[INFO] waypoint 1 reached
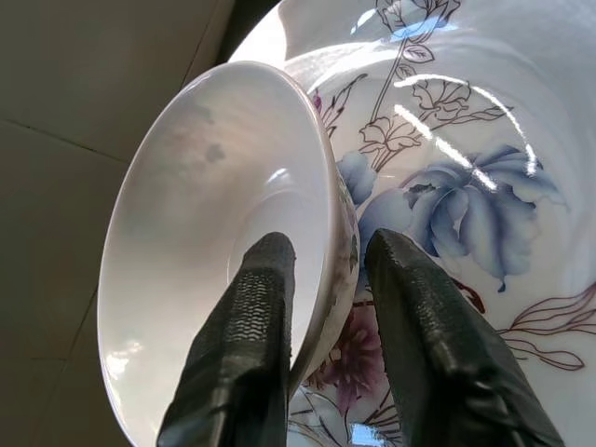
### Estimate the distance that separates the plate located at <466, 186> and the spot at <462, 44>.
0.050 m.

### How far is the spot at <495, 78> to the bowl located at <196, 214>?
0.136 m.

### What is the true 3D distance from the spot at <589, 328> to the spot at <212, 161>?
0.146 m.

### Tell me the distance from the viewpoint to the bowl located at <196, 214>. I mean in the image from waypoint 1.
0.183 m.

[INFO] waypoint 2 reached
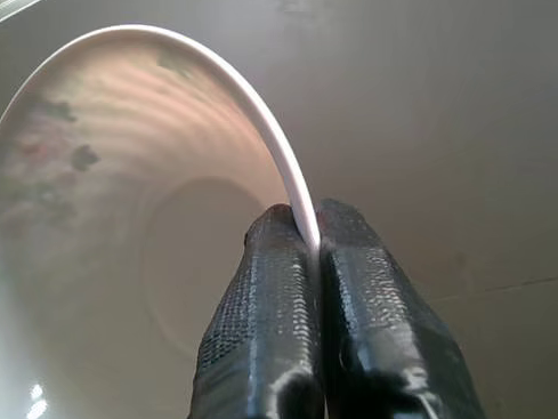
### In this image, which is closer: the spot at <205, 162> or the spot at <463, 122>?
The spot at <205, 162>.

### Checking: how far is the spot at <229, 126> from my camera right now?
0.132 m.

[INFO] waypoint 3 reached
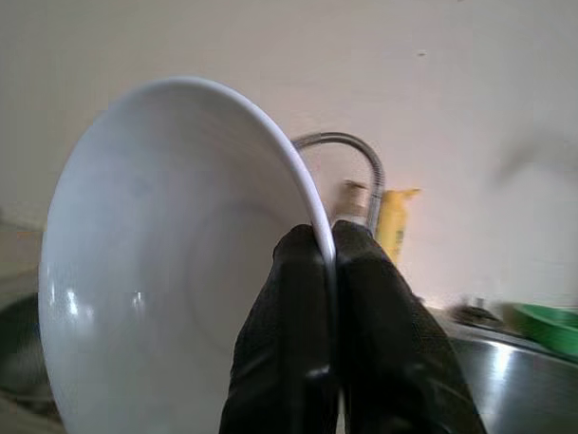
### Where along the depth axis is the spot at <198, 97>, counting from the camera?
0.116 m.

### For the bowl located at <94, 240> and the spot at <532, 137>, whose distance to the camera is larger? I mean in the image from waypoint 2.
The spot at <532, 137>.

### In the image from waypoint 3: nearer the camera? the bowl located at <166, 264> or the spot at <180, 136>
The spot at <180, 136>.

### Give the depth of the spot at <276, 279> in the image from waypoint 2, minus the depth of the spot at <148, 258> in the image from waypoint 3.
-0.098 m.

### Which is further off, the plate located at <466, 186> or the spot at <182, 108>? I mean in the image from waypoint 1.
The spot at <182, 108>.

